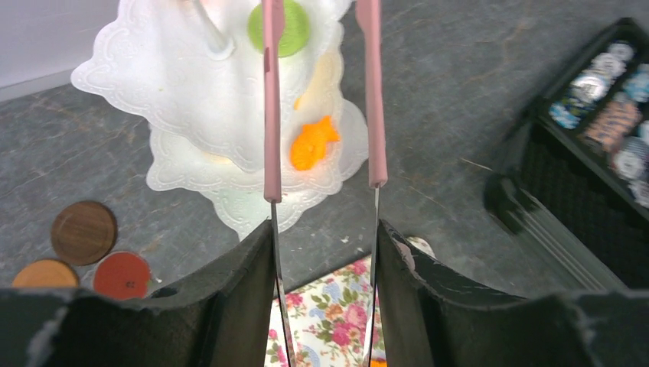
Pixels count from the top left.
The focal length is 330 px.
Going straight from the orange biscuit at 314,143 to the tiered stand at 176,99 covers 145 millimetres.
Going straight from the point at 286,280 to the point at 301,339 covers 82 millimetres.
Going straight from the point at 634,181 to the point at 544,328 covers 554 millimetres.
